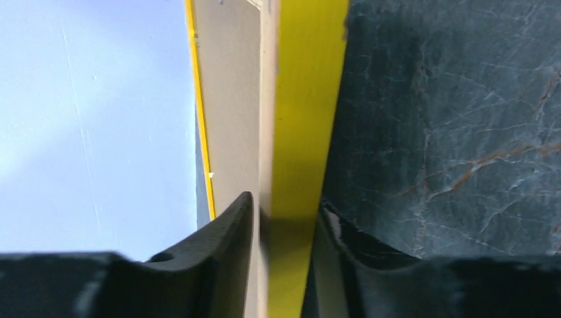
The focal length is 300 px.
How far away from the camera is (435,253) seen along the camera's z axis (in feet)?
0.511

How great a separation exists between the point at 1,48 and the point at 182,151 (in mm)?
377

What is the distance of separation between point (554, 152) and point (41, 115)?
774 millimetres

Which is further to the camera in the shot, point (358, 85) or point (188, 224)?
point (188, 224)

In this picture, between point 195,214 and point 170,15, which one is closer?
point 170,15

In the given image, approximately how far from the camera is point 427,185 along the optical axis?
0.156 metres

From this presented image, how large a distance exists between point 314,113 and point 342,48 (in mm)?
20

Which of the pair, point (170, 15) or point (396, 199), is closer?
point (396, 199)

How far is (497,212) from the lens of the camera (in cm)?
12.6

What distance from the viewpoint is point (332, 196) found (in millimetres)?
234

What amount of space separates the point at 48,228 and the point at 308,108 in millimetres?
848

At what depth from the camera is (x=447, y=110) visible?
0.466 feet

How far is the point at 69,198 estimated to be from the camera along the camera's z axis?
69.8 cm

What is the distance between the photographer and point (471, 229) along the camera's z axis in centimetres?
13.7

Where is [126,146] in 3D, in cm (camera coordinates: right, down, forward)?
(-35.8, -3.0, 69.8)

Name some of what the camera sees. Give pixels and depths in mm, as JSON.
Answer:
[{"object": "yellow rail", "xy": [308, 96], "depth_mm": 90}]

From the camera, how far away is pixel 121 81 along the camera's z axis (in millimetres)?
638

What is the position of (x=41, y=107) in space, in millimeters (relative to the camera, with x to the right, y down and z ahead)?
(-479, -102, 603)
